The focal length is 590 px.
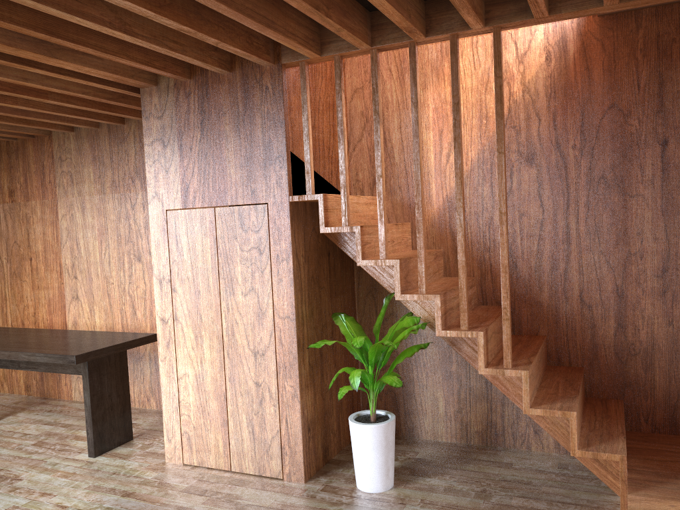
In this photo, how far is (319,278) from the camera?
3.48 m

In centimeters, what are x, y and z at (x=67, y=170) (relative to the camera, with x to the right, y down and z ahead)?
(-238, -74, 496)

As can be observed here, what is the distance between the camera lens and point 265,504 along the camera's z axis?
3046mm

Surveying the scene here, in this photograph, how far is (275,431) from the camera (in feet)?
10.9

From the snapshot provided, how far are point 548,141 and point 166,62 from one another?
219 centimetres

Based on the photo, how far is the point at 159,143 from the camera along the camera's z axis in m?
3.50

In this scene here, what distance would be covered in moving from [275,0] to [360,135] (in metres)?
1.35

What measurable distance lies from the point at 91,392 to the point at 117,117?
7.01 feet

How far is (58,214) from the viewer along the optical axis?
5.05 m

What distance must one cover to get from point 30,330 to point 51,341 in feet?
2.27

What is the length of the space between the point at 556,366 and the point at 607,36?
1881 mm

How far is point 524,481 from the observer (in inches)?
124

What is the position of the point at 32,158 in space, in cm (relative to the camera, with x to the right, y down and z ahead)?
(-276, -87, 512)

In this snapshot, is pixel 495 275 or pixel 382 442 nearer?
pixel 382 442

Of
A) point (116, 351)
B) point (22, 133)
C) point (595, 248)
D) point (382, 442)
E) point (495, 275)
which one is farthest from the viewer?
point (22, 133)

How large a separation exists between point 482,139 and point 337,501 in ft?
7.25

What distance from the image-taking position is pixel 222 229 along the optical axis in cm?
336

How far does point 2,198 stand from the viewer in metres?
5.32

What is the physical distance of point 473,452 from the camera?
11.8ft

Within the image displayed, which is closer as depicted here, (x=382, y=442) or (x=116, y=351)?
(x=382, y=442)

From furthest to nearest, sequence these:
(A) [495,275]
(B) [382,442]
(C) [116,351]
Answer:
(C) [116,351] > (A) [495,275] > (B) [382,442]

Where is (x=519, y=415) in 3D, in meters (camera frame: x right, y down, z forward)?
(1.04, 0.96, 3.59)

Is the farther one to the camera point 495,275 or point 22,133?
point 22,133
